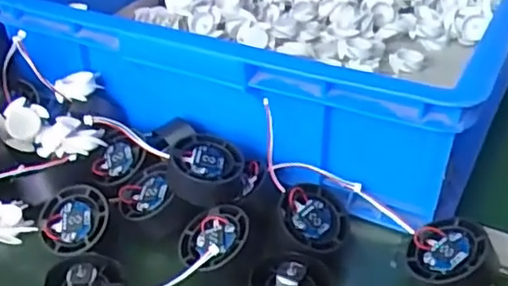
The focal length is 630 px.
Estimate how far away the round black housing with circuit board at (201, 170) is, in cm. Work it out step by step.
Edges: (166, 169), (244, 169)
True size ≈ 5.7 cm
Apparent size = 244 - 166 = 78 px
Depth = focal length * true size / apparent size = 630 * 5.7 / 78 = 46.0 cm
